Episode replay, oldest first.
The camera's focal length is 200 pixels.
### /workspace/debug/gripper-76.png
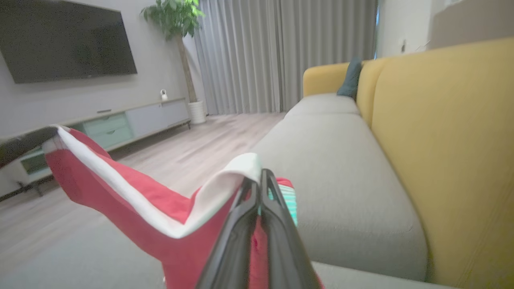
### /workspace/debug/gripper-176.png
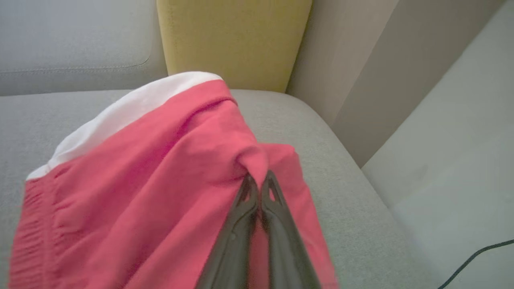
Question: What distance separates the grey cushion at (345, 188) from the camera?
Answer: 0.28 m

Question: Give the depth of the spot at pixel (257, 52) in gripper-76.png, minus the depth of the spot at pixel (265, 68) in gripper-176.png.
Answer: 2.94 m

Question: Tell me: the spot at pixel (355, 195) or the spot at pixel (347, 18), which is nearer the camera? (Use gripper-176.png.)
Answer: The spot at pixel (355, 195)

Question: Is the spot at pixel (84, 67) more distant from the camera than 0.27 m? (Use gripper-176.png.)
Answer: Yes

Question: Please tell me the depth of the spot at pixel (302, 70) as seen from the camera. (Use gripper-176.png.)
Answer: 0.50 m

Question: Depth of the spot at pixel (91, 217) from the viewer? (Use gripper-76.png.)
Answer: 1.16 m

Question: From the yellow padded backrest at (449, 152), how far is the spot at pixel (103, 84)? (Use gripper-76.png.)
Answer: 2.96 m

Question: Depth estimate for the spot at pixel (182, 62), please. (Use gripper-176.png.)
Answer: 0.42 m

